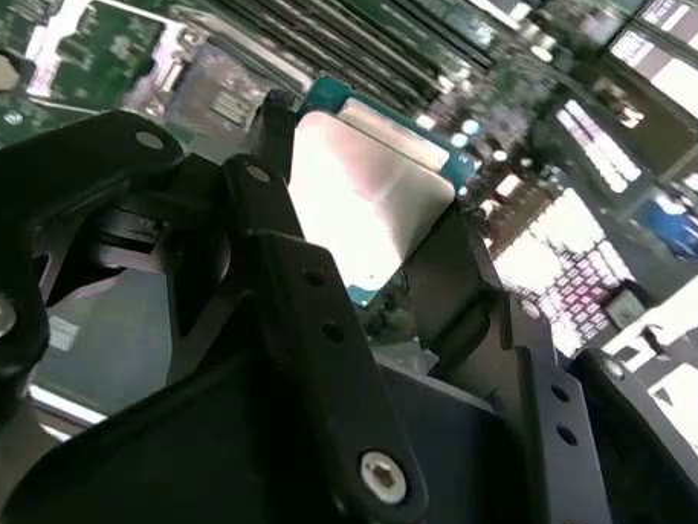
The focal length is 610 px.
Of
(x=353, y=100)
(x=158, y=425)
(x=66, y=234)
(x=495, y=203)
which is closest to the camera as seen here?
(x=158, y=425)

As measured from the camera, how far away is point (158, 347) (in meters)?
0.30

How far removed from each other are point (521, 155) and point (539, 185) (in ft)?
0.07

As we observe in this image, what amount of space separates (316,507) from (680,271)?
205mm

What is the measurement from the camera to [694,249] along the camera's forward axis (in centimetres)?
22.7

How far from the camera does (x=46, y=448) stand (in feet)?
0.21

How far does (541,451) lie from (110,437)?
0.174 ft

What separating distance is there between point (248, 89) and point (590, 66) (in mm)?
171

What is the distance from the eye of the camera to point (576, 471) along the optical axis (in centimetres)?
8.1

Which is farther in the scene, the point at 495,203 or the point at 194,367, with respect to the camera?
the point at 495,203

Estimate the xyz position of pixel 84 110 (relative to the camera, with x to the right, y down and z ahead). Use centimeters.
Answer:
(-14.6, -8.4, 32.3)

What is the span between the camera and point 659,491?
0.09m

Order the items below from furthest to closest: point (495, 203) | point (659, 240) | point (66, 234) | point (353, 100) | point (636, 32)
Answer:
point (495, 203)
point (636, 32)
point (659, 240)
point (353, 100)
point (66, 234)

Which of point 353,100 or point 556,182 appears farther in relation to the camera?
point 556,182

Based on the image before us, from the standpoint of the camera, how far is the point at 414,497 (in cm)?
6.4

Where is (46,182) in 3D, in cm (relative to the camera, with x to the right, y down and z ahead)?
(-4.3, -1.1, 8.3)

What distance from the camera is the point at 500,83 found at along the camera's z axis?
1.051ft

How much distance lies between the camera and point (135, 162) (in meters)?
0.10

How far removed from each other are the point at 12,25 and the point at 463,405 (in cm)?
31.4

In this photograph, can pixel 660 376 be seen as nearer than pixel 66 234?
No

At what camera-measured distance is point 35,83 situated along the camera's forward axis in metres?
0.27

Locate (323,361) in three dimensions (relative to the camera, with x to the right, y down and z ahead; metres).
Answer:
(-0.003, 0.012, 0.073)
